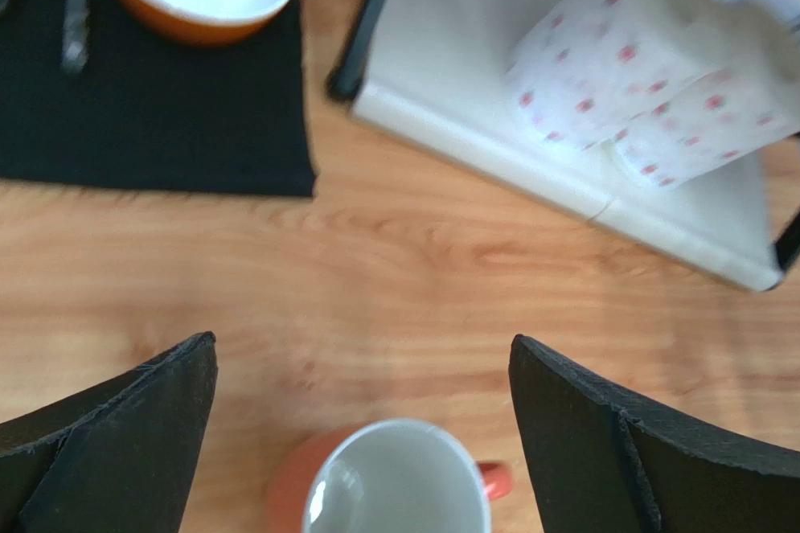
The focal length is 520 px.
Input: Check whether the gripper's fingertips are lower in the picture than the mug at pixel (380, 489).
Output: no
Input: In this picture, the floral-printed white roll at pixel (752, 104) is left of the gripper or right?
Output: right
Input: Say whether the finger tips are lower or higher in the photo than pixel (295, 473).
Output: higher
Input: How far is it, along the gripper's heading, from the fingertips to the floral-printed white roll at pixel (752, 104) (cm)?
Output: 24.2 centimeters
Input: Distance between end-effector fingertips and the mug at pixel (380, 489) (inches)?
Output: 6.4 inches
